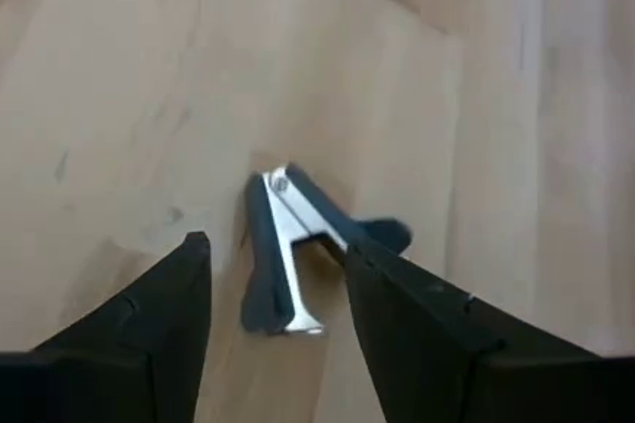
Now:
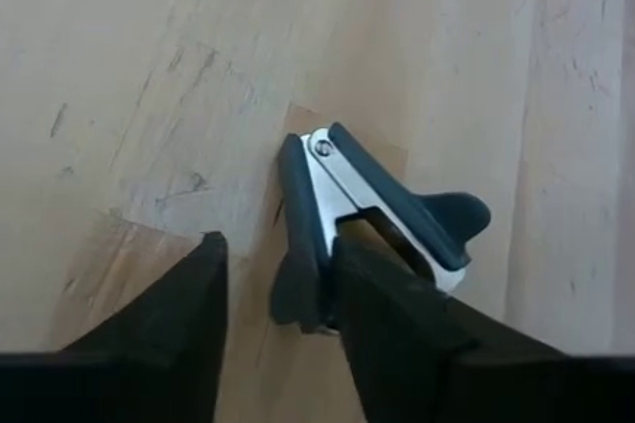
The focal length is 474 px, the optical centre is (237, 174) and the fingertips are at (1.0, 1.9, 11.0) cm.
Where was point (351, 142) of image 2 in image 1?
[303, 178]
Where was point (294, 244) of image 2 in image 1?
[258, 263]
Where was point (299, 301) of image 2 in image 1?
[264, 310]
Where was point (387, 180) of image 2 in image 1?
[333, 209]
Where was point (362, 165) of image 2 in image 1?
[313, 197]
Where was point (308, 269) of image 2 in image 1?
[270, 284]
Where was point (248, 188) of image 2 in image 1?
[219, 220]
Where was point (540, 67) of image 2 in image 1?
[467, 115]
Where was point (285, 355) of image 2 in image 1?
[250, 355]
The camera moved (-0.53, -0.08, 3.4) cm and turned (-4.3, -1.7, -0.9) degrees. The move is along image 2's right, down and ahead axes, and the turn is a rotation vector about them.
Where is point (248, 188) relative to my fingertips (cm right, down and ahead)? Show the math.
In image 1: (219, 220)
Lens distortion: small
Without the rotation = (219, 220) rotated by (4.3, 1.7, 0.9) degrees = (233, 184)
Parallax in x = 233 - 248 = -15 px
Pixels from centre = 233 - 237 = -4 px
Depth = (focal length · move right - pixels from centre · move ahead) / parallax = (474 · (-0.53) - (-4) · 3.4) / (-15) = (-251.22 - (-13.6)) / (-15) = -237.62 / (-15) = 15.8 cm
Right of the camera = (x - centre x) · depth / focal length = (248 - 237) · 15.8 / 474 = 0.4 cm
Down from the camera = (y - centre y) · depth / focal length = (188 - 174) · 15.8 / 474 = 0.5 cm
Offset = (right, down, depth) - fingertips = (0.4, 0.5, 15.8) - (1.0, 1.9, 11.0) = (-0.6, -1.4, 4.8) cm
Would closing now pinch that exact spot? no
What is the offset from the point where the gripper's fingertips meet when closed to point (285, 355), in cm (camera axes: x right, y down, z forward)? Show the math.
In image 1: (250, 355)
Lens distortion: small
Without the rotation = (250, 355) rotated by (4.3, 1.7, 0.9) degrees = (261, 316)
Parallax in y = 316 - 355 = -39 px
Pixels from centre = 316 - 174 = 142 px
Depth = (focal length · move down - pixels from centre · move ahead) / parallax = (474 · (-0.08) - 142 · 3.4) / (-39) = (-37.92 - 482.8) / (-39) = -520.72 / (-39) = 13.4 cm
Right of the camera = (x - centre x) · depth / focal length = (285 - 237) · 13.4 / 474 = 1.4 cm
Down from the camera = (y - centre y) · depth / focal length = (355 - 174) · 13.4 / 474 = 5.1 cm
Offset = (right, down, depth) - fingertips = (1.4, 5.1, 13.4) - (1.0, 1.9, 11.0) = (0.4, 3.2, 2.4) cm
Would closing now pinch that exact spot? no
